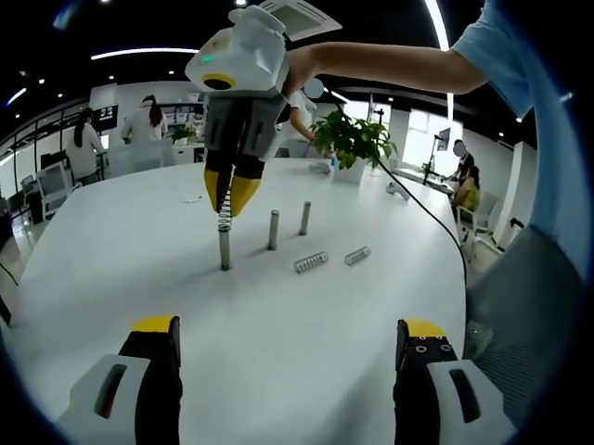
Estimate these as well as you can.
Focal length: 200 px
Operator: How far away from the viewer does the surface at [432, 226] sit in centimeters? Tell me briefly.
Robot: Approximately 49.7 cm.
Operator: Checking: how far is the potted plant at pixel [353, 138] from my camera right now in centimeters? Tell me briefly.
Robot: Roughly 73.7 cm.
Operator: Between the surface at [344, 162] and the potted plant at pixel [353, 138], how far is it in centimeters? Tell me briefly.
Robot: 11.4 cm
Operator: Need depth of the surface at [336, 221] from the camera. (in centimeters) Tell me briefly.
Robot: The depth is 42.4 cm.
